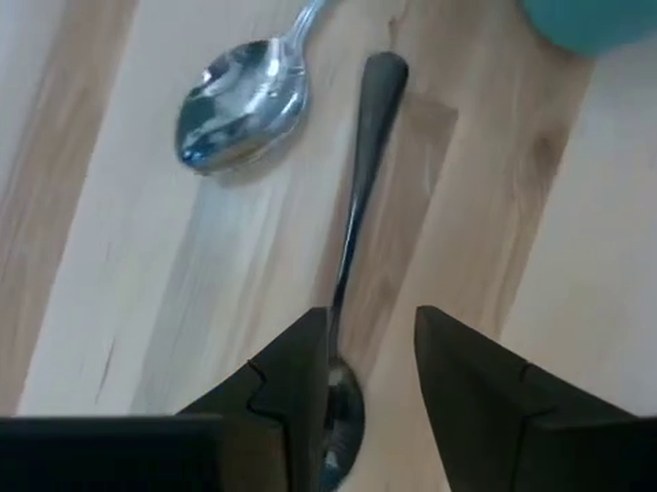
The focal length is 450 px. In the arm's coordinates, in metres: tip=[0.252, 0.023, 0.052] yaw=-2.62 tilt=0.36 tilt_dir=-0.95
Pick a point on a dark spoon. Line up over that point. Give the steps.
Dark spoon: at (355, 234)
Going straight down, the gripper lands at: (369, 301)
Offset right in the image ≈ -0.006 m
Offset up in the image ≈ 0.025 m
Image right, in the arm's axes = (cos(yaw), sin(yaw)) = (cos(-2.62), sin(-2.62)) = (-0.867, -0.498)
Image up, in the arm's axes = (-sin(yaw), cos(yaw)) = (0.498, -0.867)
Move = offset right × image right + offset up × image up = -0.006 × (-0.867, -0.498) + 0.025 × (0.498, -0.867) = (0.018, -0.019) m
New position = tip + move = (0.252, 0.023) + (0.018, -0.019) = (0.270, 0.004) m
Distance to move = √(0.018² + (-0.019)²) = 0.026 m
Lined up before moving (within 0.02 m)? 0.026 ≥ 0.02, so no
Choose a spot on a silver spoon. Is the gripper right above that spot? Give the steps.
Silver spoon: at (238, 101)
Going straight down, the gripper lands at: (369, 301)
Offset right in the image ≈ -0.046 m
Offset up in the image ≈ 0.072 m
Image right, in the arm's axes = (cos(yaw), sin(yaw)) = (cos(-2.62), sin(-2.62)) = (-0.867, -0.498)
Image up, in the arm's axes = (-sin(yaw), cos(yaw)) = (0.498, -0.867)
Move = offset right × image right + offset up × image up = -0.046 × (-0.867, -0.498) + 0.072 × (0.498, -0.867) = (0.076, -0.040) m
New position = tip + move = (0.252, 0.023) + (0.076, -0.040) = (0.328, -0.017) m
Distance to move = √(0.076² + (-0.040)²) = 0.086 m
Lined up (within 0.02 m)? 0.086 ≥ 0.02, so no
